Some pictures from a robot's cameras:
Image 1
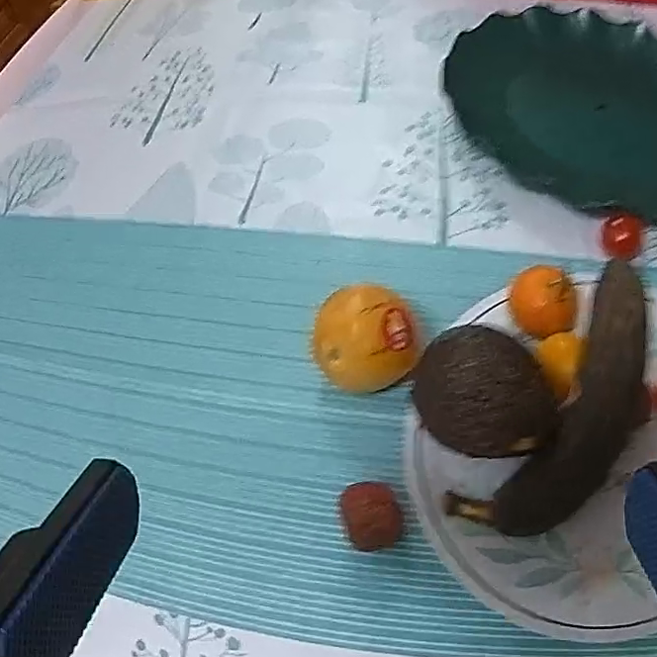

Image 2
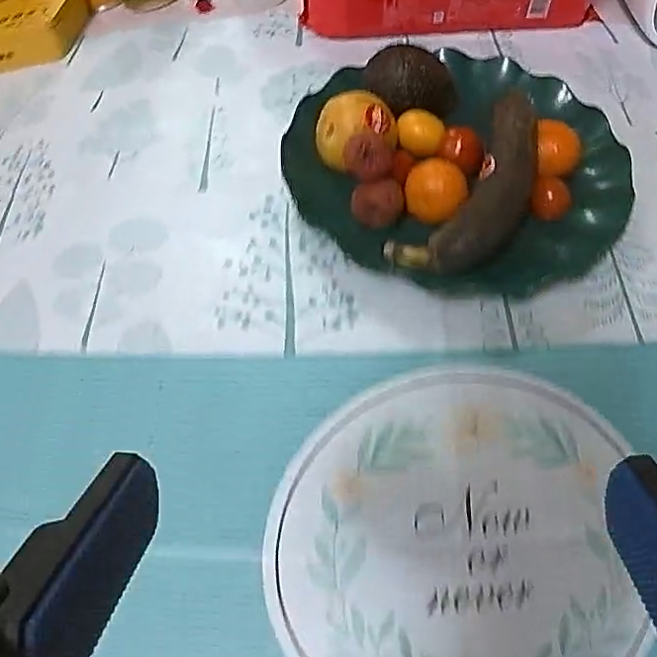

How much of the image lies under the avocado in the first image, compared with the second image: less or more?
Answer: Less.
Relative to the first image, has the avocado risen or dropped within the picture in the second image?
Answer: Risen.
